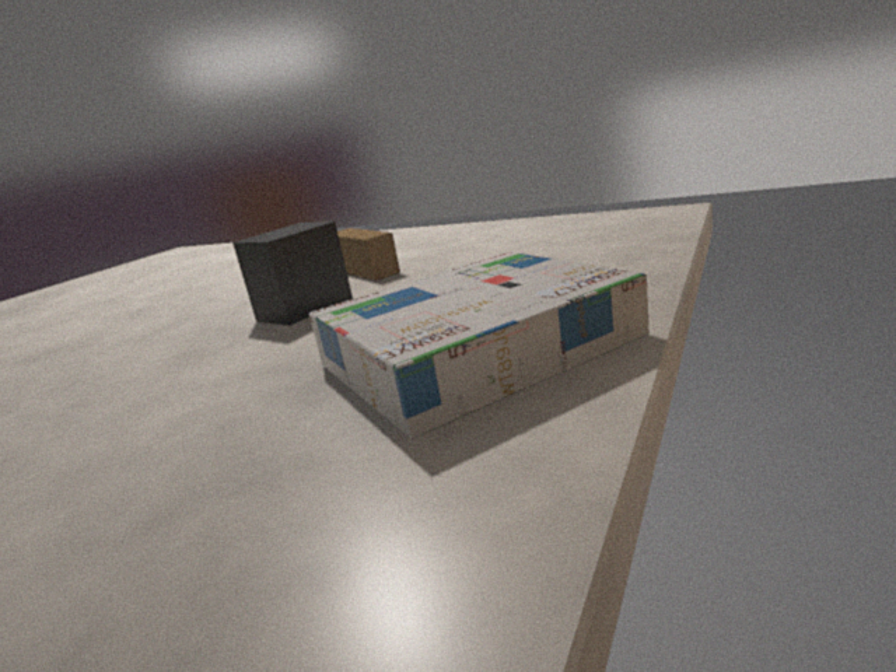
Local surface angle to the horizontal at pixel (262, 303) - 90°
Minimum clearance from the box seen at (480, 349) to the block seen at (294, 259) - 3.7 inches
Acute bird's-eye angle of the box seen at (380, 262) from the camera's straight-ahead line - 32°
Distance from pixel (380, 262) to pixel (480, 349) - 10.4 inches
